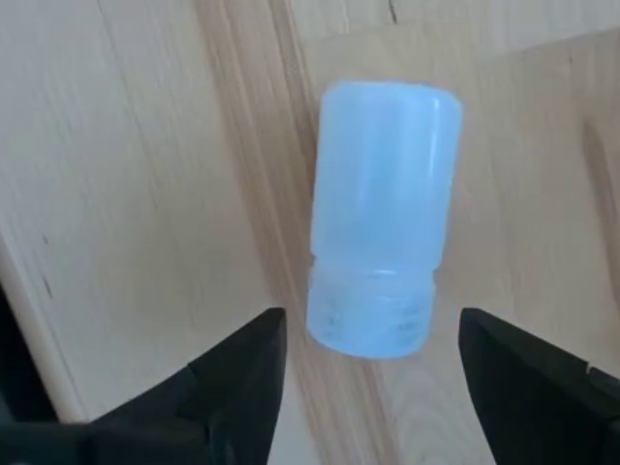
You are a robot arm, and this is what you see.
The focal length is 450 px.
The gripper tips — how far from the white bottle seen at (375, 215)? 0.03 meters.
